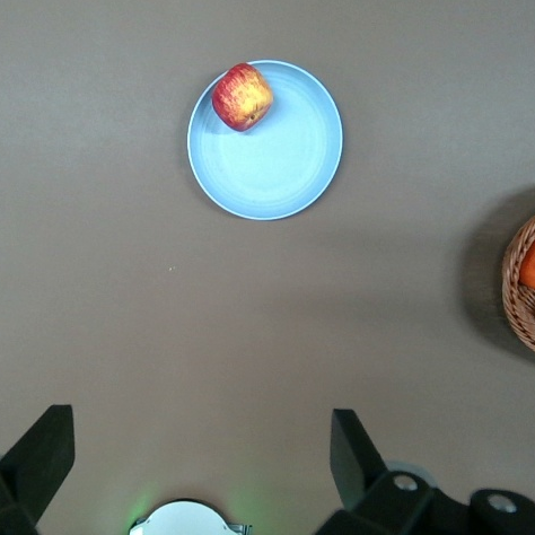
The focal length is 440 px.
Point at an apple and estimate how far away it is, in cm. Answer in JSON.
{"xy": [242, 96], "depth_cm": 50.5}
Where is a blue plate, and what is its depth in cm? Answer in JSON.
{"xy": [283, 164], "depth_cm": 58.6}
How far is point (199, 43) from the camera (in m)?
0.56
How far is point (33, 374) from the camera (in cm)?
67.4
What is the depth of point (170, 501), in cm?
71.9
